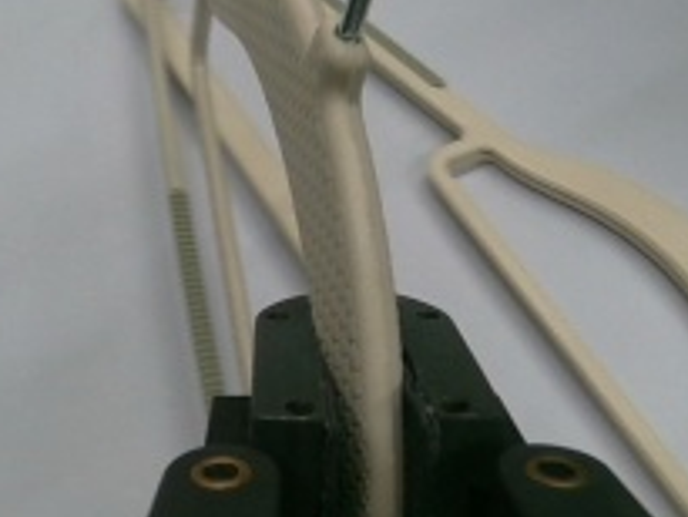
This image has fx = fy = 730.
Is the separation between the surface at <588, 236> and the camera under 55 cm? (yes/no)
yes
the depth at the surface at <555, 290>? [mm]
239 mm or so.
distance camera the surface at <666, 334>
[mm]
About 234 mm from the camera.
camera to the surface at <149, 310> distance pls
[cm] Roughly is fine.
About 21 cm.
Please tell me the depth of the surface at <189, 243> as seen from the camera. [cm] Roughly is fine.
About 23 cm from the camera.
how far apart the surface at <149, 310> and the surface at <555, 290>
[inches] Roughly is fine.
About 5 in apart.
